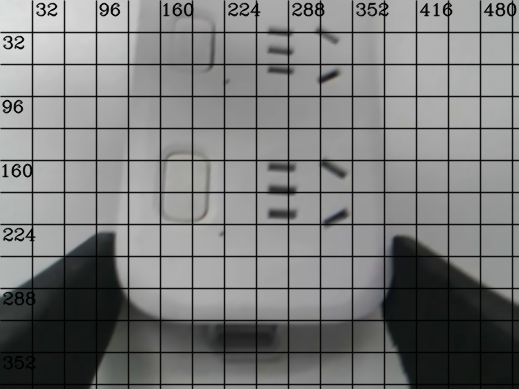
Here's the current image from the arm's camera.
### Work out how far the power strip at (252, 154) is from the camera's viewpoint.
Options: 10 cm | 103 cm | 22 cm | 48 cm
10 cm

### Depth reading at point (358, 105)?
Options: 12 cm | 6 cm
12 cm

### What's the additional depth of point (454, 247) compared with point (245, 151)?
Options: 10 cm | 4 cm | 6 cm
4 cm

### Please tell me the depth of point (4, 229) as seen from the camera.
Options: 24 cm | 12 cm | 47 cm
12 cm

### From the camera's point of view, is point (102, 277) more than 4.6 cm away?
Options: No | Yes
Yes

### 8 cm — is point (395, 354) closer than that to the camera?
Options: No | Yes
No

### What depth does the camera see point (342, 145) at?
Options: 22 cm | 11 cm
11 cm

